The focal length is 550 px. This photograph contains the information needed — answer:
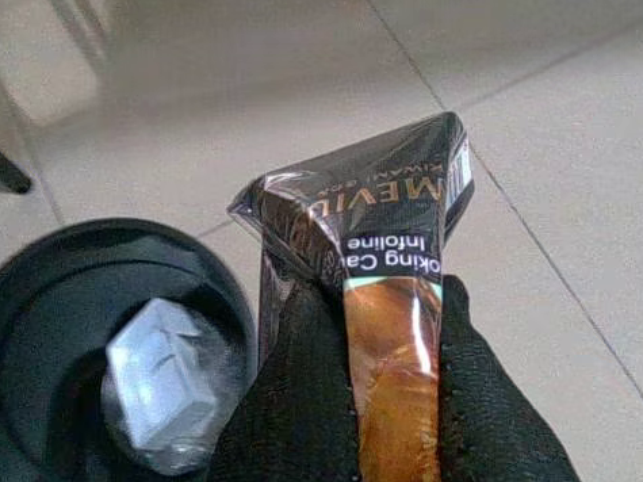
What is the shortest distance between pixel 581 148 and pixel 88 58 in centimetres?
70.5

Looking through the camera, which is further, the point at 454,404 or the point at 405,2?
the point at 405,2

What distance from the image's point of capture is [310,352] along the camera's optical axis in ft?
0.218

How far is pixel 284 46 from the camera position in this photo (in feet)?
2.636

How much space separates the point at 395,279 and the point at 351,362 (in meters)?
0.012

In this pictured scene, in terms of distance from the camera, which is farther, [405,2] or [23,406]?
[405,2]

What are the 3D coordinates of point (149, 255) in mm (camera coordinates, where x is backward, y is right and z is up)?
(-547, -171, -15)

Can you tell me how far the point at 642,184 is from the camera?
711 mm

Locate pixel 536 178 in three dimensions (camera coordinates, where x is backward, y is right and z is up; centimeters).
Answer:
(-71.8, 28.3, 8.2)

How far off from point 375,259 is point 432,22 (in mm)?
810

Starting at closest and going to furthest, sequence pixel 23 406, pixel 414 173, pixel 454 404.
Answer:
pixel 454 404 < pixel 414 173 < pixel 23 406

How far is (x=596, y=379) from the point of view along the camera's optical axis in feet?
2.097

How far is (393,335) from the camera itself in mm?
66

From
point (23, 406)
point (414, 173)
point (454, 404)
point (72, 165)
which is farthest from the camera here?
point (72, 165)

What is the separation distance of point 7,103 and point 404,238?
872mm

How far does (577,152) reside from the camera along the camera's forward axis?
728 millimetres

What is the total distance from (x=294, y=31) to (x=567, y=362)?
0.584 meters

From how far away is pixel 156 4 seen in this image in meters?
0.833

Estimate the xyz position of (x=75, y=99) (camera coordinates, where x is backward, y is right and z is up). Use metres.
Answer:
(-0.793, -0.350, 0.200)

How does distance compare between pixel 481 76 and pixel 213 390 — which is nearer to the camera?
pixel 213 390

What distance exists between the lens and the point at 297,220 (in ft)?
0.291

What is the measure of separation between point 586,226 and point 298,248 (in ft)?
2.293

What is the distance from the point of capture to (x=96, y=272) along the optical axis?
555mm
